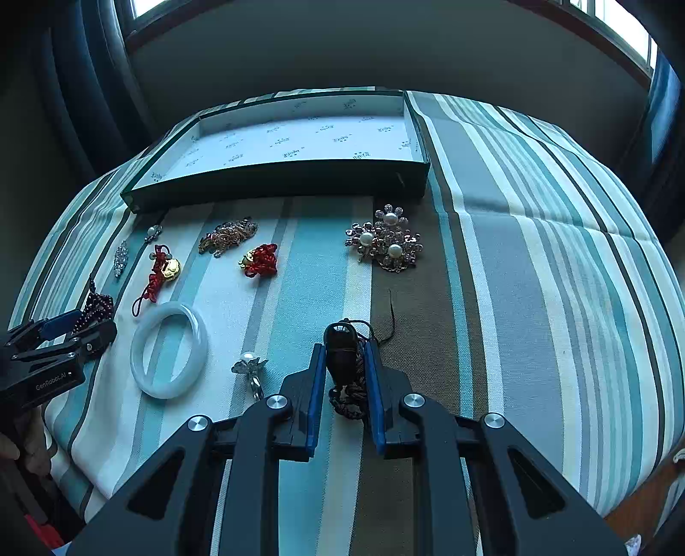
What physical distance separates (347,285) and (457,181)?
0.151 metres

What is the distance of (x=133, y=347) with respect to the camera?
0.443 feet

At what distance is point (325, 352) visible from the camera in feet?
0.386

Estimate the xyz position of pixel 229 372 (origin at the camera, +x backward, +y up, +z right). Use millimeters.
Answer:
(-136, -50, -69)

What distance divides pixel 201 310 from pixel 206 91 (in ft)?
2.859

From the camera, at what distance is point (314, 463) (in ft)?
0.355

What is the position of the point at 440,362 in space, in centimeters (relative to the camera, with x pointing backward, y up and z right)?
(-13.2, -4.1, 5.1)

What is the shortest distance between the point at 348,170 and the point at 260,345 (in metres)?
0.139

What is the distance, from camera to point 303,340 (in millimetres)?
145

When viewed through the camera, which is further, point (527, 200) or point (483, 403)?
point (527, 200)

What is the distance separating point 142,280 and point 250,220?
0.371 feet

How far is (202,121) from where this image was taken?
0.316 m

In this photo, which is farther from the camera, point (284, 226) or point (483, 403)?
point (284, 226)

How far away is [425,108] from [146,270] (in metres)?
0.470

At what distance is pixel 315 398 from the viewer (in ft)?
0.278

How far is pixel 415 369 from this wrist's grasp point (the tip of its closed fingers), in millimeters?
36

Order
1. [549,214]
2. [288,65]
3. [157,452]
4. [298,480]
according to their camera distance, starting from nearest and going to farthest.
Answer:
[157,452]
[298,480]
[549,214]
[288,65]

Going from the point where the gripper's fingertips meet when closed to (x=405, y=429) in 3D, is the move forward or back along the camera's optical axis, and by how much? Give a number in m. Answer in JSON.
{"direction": "back", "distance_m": 0.059}

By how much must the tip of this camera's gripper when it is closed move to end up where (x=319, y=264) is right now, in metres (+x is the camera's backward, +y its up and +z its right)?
(-0.043, 0.051, -0.019)

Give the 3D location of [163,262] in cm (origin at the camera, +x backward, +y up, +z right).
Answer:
(-17.5, 2.0, -15.0)

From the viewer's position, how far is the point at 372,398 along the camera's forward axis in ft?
0.280

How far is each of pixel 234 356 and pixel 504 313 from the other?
16.7cm

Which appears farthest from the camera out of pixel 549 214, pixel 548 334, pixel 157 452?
pixel 549 214

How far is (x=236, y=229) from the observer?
0.188m

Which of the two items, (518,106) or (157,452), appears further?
(518,106)

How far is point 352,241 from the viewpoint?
0.175 metres

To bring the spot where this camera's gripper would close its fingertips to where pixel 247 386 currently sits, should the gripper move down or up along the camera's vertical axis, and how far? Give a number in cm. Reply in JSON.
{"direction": "down", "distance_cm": 1.9}
